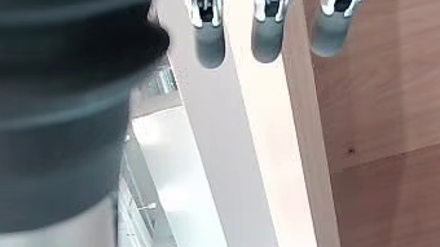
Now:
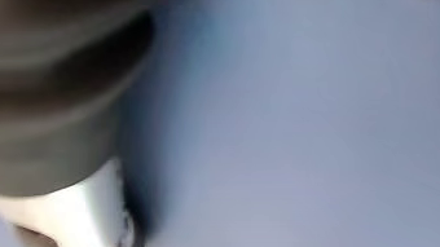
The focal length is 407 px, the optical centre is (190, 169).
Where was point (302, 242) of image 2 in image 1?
out of view
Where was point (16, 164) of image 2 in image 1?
moved
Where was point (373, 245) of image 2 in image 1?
out of view
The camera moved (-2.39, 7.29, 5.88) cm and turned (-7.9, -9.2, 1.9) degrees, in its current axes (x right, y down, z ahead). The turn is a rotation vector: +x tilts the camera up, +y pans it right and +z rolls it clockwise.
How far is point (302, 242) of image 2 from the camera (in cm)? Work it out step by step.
Same point in image 1: out of view, so can't triangulate
Depth ≈ 8.1 cm
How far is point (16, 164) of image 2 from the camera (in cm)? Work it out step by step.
Same point in image 1: it moved, so can't triangulate
Depth ≈ 6.7 cm
